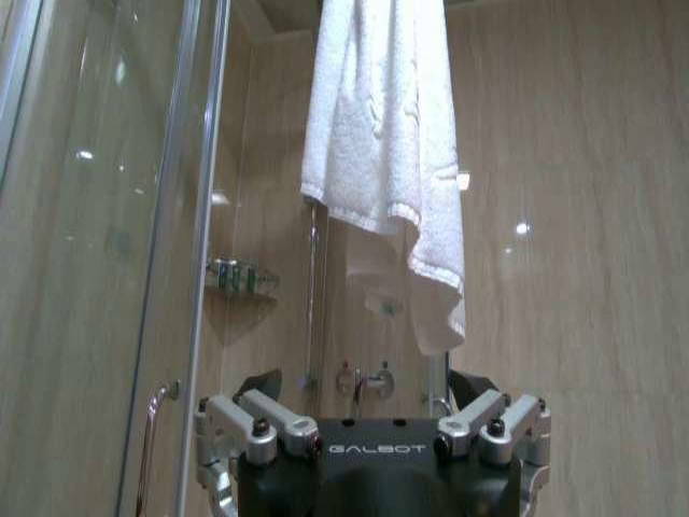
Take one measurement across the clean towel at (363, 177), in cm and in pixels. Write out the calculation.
Real size: about 26.6 cm
Edges: (302, 181), (457, 172)
Apparent size = sqrt((457 - 302)^2 + (181 - 172)^2) = 155 px
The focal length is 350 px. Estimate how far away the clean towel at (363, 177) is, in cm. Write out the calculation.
Distance from the camera = focal length * real size / apparent size = 350 * 26.6 / 155 = 60.1 cm
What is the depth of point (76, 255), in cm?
59.1
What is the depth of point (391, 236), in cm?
59.8
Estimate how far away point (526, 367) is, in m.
1.16
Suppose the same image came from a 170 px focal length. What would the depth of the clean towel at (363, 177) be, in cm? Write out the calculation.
Distance from the camera = focal length * real size / apparent size = 170 * 26.6 / 155 = 29.2 cm
